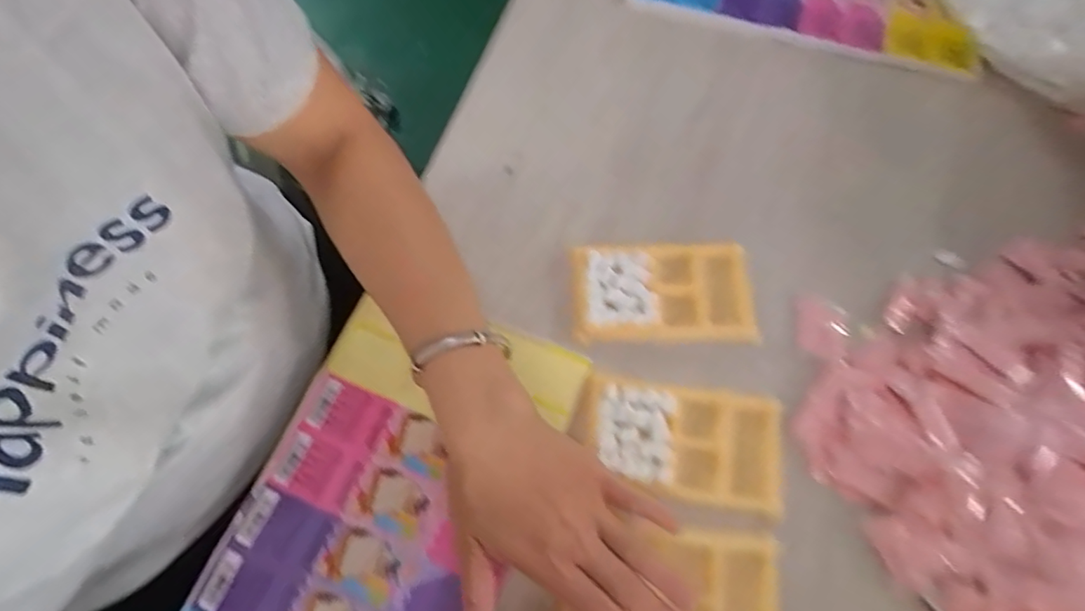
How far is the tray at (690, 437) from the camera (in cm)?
36.8
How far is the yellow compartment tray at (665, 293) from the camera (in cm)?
40.1
